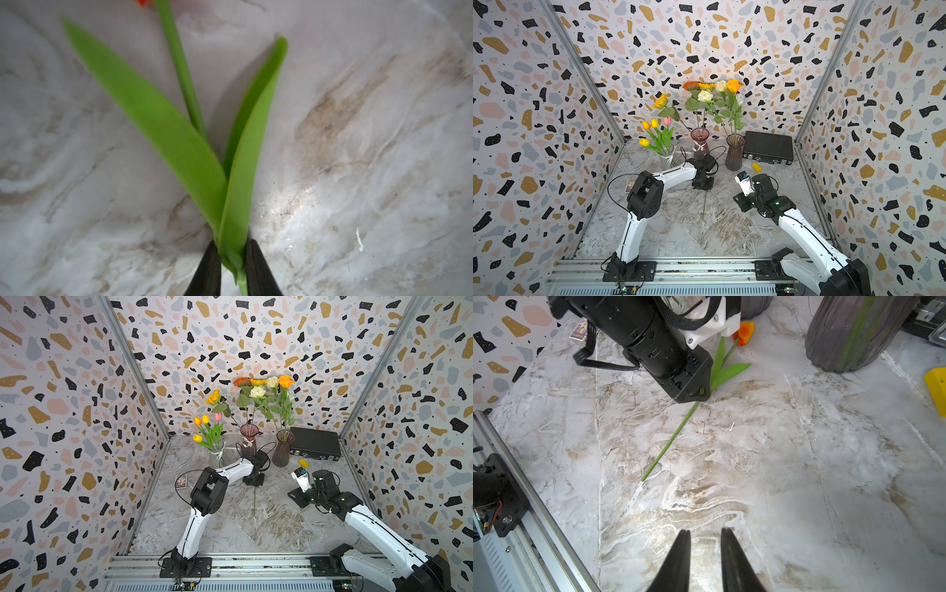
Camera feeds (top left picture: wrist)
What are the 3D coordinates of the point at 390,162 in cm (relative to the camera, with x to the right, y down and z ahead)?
(8.5, 0.4, 8.9)

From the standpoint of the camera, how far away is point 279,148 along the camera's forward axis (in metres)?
0.082

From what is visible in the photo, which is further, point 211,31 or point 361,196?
point 361,196

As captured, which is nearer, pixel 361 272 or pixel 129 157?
pixel 129 157

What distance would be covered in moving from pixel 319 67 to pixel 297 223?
0.248ft

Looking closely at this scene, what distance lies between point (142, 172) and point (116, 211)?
0.025 metres

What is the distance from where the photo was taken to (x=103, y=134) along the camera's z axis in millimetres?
74

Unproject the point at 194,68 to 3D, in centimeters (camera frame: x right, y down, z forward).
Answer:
(-1.7, -3.4, 7.0)

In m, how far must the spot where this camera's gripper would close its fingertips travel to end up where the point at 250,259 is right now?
0.021

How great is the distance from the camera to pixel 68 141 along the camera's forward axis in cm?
7.4

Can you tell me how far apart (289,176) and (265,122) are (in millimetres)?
30

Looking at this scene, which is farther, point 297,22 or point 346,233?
point 346,233

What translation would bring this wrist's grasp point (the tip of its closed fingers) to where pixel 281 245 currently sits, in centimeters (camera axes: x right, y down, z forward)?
(2.8, -0.1, 0.2)

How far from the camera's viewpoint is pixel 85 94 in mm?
70

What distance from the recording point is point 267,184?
3.41 inches

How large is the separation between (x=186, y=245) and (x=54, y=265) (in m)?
0.071

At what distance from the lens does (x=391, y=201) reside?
0.095 metres

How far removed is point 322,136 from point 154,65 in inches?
3.27

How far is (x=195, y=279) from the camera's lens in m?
0.065

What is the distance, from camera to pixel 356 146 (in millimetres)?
85

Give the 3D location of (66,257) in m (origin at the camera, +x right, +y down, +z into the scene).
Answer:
(-0.089, 0.051, 0.088)

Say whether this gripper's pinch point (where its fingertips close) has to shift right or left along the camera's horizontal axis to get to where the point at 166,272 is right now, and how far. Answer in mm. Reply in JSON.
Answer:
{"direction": "left", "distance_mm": 39}

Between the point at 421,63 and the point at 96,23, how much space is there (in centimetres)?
14.1

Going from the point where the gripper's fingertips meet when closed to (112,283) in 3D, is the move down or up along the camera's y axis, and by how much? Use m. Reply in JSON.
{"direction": "down", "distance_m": 0.019}

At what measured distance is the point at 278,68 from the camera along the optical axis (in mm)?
69
